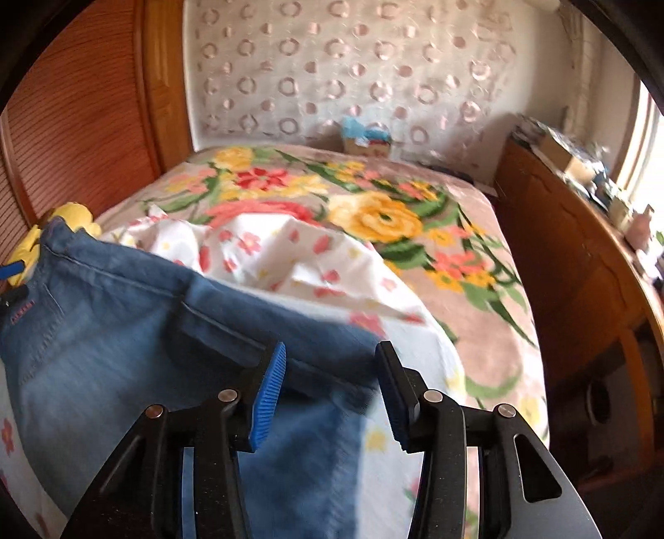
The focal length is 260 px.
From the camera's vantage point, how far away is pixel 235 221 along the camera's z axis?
0.573 metres

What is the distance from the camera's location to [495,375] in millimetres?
420

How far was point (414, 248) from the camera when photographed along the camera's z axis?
70.0cm

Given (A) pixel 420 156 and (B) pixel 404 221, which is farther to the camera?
(A) pixel 420 156

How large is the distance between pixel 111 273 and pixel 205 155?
3.638ft

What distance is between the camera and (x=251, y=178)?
0.906m

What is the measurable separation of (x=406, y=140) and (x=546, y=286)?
1238 millimetres

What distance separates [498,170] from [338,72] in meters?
1.277

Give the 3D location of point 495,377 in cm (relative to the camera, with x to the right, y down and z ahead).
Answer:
(33.6, 18.7, 41.7)

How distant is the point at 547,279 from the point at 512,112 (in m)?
1.158

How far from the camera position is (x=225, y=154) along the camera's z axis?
995 millimetres

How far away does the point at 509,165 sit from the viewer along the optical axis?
1.255m

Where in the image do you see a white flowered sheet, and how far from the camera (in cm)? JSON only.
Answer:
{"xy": [290, 257], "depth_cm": 56.7}

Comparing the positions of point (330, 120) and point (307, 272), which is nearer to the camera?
point (307, 272)

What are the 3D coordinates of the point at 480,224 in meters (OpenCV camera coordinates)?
(0.569, -0.228, 0.830)

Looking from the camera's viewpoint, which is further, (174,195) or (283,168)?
(283,168)

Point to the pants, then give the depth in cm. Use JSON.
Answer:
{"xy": [145, 331], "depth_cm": 15.5}

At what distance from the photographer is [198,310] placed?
15.9cm

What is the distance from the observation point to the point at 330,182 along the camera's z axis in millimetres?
914
